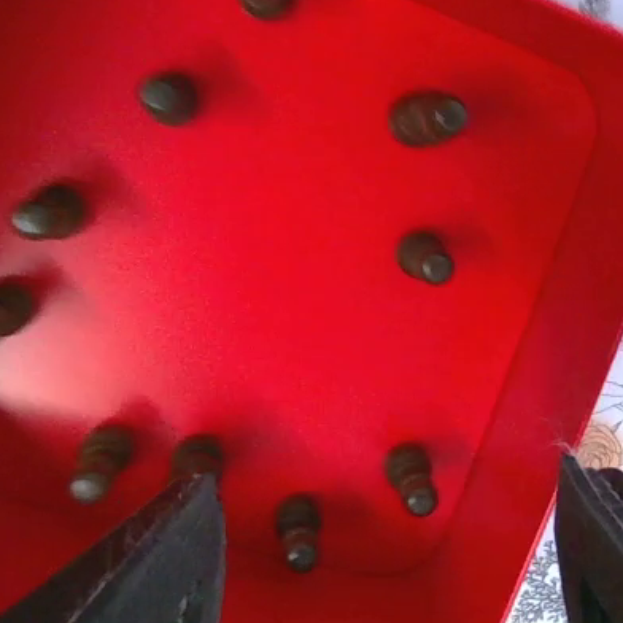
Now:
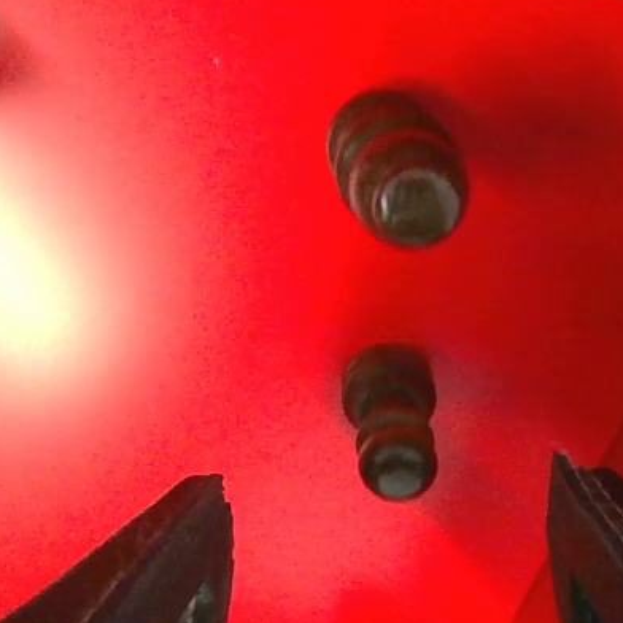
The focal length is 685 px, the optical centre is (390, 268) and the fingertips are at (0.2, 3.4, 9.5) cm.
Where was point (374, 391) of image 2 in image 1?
[417, 239]
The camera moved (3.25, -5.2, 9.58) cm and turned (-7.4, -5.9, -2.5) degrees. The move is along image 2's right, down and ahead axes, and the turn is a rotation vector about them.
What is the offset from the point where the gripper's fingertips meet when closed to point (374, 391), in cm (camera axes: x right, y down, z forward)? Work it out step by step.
In image 1: (417, 239)
Lens distortion: small
With the camera's turn undone = (417, 239) rotated by (7.4, 5.9, 2.5) degrees = (492, 151)
Shift in y = 151 − 391 = -240 px
Pixels from centre = 151 − 268 = -117 px
Depth = (focal length × move down − pixels from centre × move ahead) / shift = (685 × (-5.2) − (-117) × 9.58) / (-240) = (-3562 − (-1120.86)) / (-240) = -2441.14 / (-240) = 10.2 cm
Right of the camera = (x − centre x) × depth / focal length = (374 − 390) × 10.2 / 685 = -0.2 cm
Down from the camera = (y − centre y) × depth / focal length = (391 − 268) × 10.2 / 685 = 1.8 cm
Offset = (right, down, depth) − fingertips = (-0.2, 1.8, 10.2) − (0.2, 3.4, 9.5) = (-0.4, -1.6, 0.7) cm
Between the fingers? maybe
